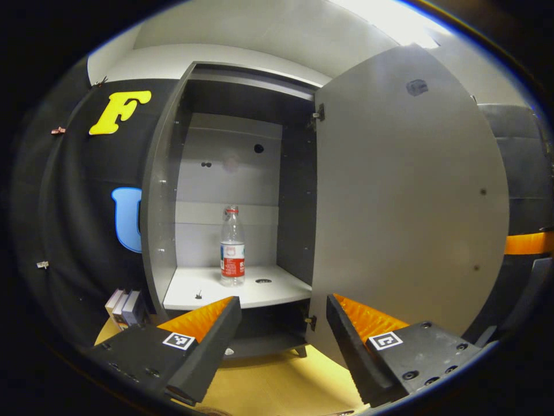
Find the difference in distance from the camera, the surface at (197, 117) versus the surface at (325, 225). Just about 0.168 m.
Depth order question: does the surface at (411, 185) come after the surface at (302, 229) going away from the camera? no
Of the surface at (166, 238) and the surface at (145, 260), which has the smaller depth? The surface at (145, 260), it seems.
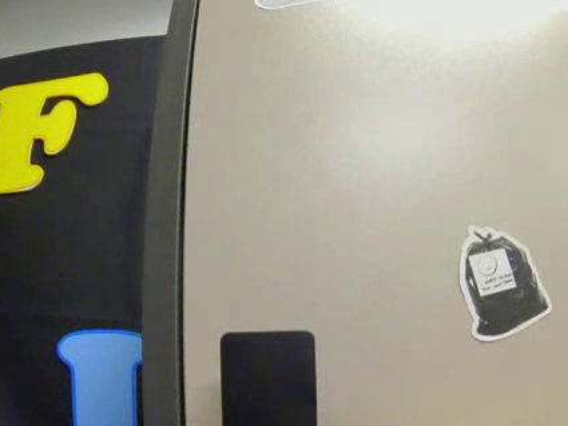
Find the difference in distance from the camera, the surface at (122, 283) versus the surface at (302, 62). Just about 0.453 m.
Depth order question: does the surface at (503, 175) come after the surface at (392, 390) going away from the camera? yes
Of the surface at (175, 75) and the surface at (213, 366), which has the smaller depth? The surface at (213, 366), it seems.
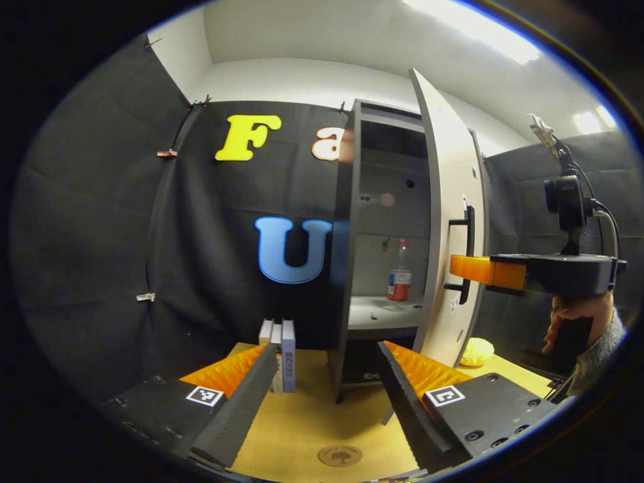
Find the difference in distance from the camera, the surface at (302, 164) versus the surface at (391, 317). Just about 0.442 m.
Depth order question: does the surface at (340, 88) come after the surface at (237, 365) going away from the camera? yes
